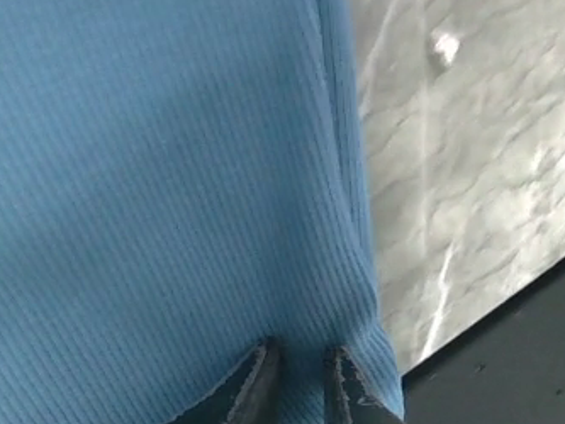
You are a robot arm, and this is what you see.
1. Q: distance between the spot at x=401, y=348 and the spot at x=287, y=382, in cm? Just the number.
4
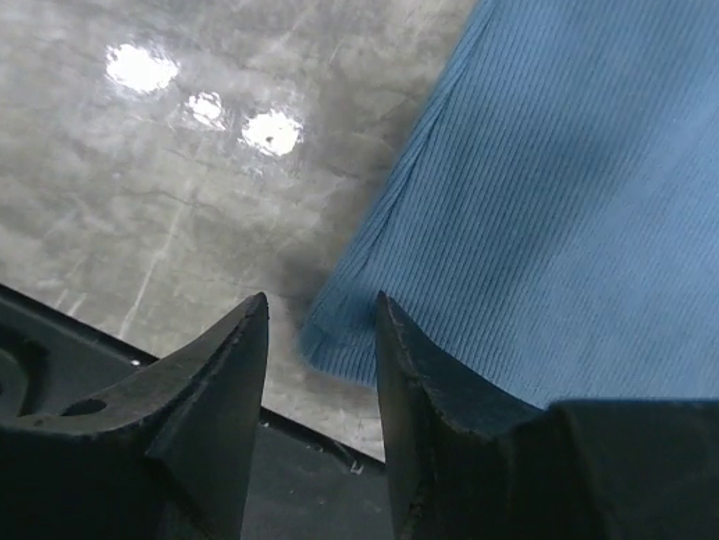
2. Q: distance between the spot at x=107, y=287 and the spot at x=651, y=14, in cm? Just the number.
17
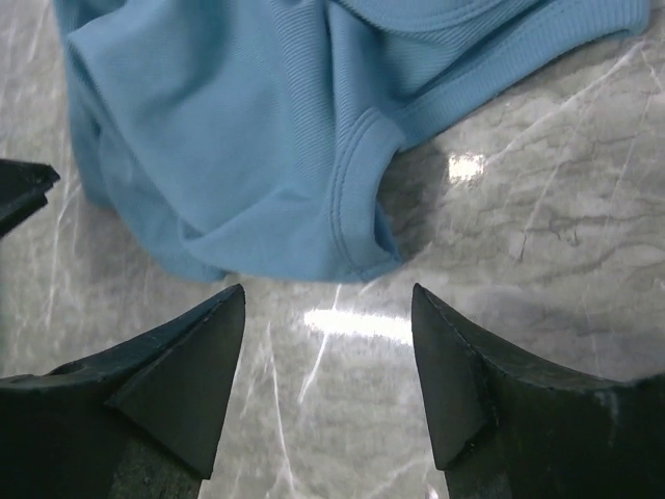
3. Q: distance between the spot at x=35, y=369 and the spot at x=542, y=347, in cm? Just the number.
46
